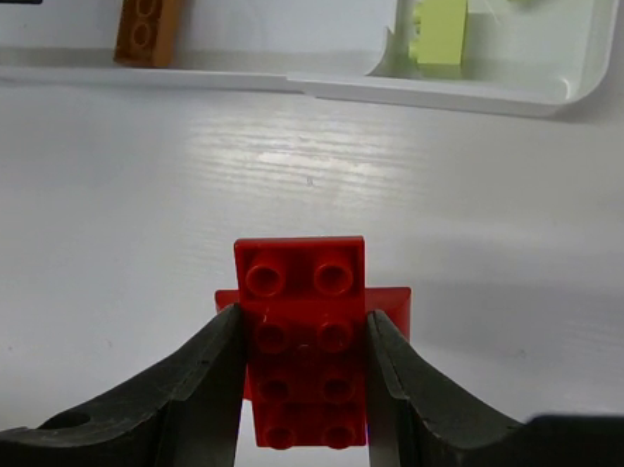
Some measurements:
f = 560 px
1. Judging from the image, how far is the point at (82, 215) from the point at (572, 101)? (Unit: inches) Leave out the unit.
10.9
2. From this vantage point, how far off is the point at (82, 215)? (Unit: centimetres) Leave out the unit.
33.9
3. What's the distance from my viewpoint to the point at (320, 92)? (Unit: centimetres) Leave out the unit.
28.3
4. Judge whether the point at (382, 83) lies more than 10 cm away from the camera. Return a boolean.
true
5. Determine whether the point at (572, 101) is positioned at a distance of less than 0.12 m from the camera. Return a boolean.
false
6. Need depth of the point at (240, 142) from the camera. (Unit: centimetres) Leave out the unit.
30.8
